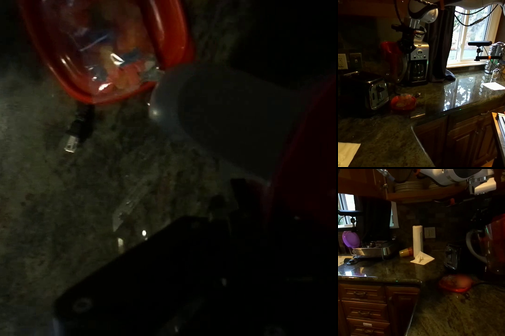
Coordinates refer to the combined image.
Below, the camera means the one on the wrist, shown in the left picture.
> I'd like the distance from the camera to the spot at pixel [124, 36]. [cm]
36.0 centimeters.
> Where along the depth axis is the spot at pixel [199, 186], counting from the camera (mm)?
461 millimeters.
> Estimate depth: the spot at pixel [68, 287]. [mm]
467 millimeters.
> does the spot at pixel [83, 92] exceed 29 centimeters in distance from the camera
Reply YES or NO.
YES.
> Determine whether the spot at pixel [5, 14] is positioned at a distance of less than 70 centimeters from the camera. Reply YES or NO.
YES.
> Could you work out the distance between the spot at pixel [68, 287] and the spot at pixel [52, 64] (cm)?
28.7 centimeters.
